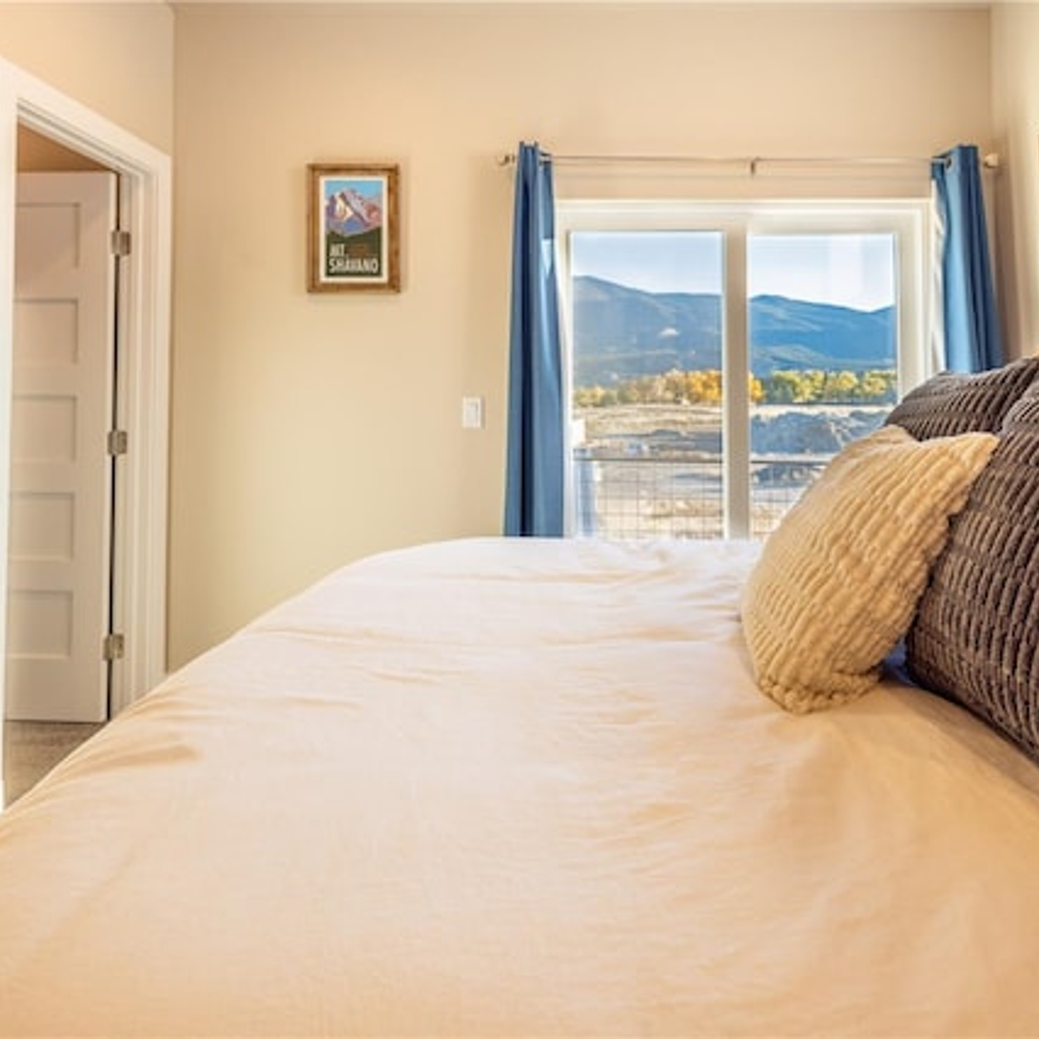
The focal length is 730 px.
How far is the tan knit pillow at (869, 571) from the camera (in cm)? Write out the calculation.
Edges: (907, 431), (776, 705)
Actual size: about 33.5 cm
Size in the image = sqrt((907 - 776)^2 + (705 - 431)^2) = 304 px
Depth = focal length * actual size / size in the image = 730 * 33.5 / 304 = 80.4 cm
